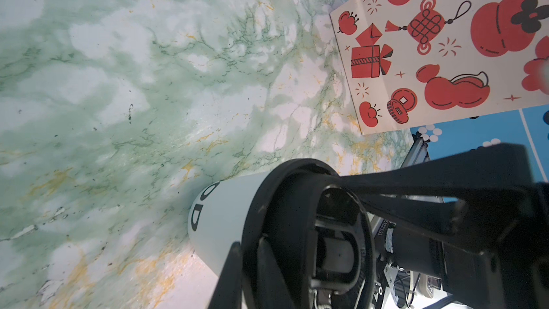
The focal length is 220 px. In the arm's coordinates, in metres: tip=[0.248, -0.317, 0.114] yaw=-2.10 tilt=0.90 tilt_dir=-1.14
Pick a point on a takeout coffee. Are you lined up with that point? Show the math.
Takeout coffee: at (219, 216)
Spot straight below the gripper: (168, 220)
Error right in the picture ≈ 0.014 m
Error up in the picture ≈ 0.008 m
Picture right, in the arm's axes = (cos(yaw), sin(yaw)) = (cos(-2.10), sin(-2.10)) = (-0.505, -0.863)
Picture up, in the arm's axes = (-sin(yaw), cos(yaw)) = (0.863, -0.505)
Move = error right · picture right + error up · picture up = 0.014 · (-0.505, -0.863) + 0.008 · (0.863, -0.505) = (0.000, -0.016) m
New position = tip + move = (0.248, -0.317) + (0.000, -0.016) = (0.248, -0.333) m
Distance to move = √(0.000² + (-0.016)²) = 0.016 m
Lined up (within 0.02 m)? 0.016 < 0.02, so yes
